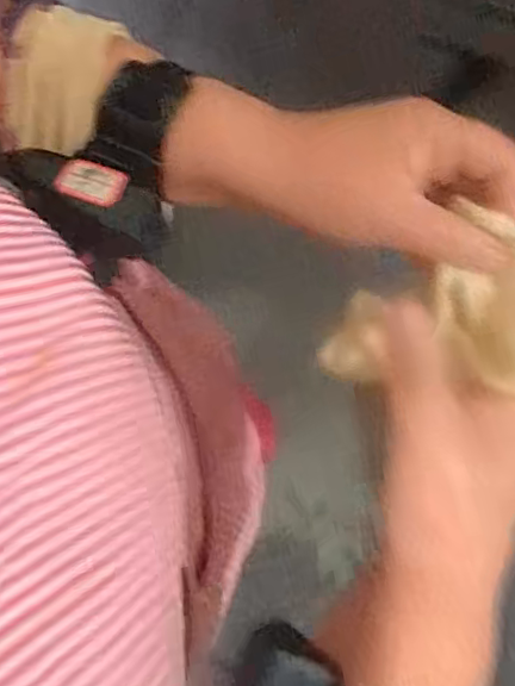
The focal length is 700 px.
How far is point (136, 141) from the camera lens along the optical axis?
31.4 cm

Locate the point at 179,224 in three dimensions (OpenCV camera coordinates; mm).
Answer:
(-154, -242, 1357)

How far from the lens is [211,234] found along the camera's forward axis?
136.5 centimetres

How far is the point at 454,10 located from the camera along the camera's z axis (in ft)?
2.027

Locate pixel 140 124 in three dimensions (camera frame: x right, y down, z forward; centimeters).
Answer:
(-5.5, -10.3, 31.0)

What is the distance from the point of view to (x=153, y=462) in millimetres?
389

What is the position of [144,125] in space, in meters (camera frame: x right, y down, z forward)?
(-0.052, -0.102, 0.310)

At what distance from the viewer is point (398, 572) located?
0.287 meters

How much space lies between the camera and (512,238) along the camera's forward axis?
0.966ft

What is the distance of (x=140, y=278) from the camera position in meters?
0.491

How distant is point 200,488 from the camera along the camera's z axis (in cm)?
41.9

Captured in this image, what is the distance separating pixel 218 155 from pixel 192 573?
0.218 metres

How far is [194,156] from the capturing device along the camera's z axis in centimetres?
31.3
